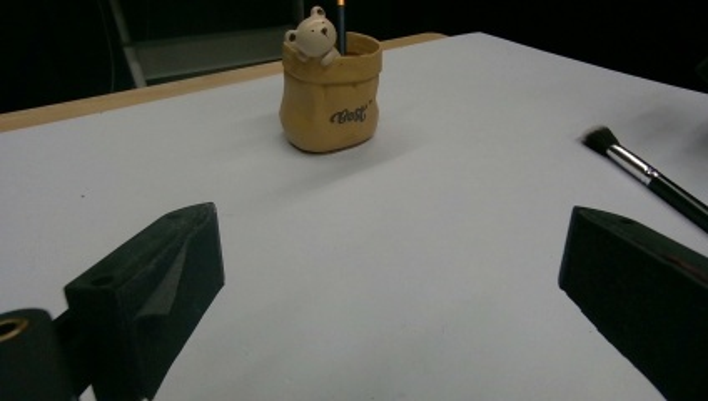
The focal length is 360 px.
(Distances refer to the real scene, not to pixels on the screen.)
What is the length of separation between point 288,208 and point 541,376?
0.171 m

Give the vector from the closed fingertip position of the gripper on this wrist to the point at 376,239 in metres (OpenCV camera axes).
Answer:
(0.004, 0.017, 0.113)

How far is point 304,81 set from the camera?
265 millimetres

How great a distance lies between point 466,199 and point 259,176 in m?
0.154

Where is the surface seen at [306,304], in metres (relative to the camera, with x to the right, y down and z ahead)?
(-0.025, 0.053, 0.187)

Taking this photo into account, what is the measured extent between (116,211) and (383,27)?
1770 mm

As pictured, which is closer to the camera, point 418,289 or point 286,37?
point 418,289

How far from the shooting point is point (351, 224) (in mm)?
236

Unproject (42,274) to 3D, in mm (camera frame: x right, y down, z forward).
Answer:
(-168, 40, 193)

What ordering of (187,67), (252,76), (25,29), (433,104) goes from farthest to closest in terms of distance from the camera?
(187,67) > (25,29) > (252,76) > (433,104)

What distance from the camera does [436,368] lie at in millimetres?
163

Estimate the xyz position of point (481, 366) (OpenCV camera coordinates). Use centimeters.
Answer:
(5.8, 7.6, 16.5)

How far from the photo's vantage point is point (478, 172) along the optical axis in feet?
0.955

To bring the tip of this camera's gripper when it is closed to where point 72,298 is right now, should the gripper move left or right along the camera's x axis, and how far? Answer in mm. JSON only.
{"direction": "left", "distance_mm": 54}

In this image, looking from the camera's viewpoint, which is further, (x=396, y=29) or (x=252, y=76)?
(x=396, y=29)

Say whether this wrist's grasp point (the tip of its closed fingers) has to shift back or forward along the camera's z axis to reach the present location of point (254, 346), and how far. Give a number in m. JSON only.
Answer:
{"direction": "forward", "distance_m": 0.054}

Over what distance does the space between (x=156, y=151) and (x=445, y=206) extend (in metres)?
0.234

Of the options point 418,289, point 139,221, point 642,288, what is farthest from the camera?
point 139,221

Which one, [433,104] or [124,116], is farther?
[433,104]

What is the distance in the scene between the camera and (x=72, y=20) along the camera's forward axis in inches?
52.31

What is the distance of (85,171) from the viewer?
26.9 centimetres

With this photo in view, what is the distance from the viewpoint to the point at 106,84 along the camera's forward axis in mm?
1473

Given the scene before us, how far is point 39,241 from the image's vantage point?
8.32 inches

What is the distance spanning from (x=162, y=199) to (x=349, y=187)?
0.130m

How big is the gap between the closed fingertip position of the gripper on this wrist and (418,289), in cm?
9.7

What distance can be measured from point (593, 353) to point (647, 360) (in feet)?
0.407

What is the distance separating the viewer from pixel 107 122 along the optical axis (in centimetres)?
33.1
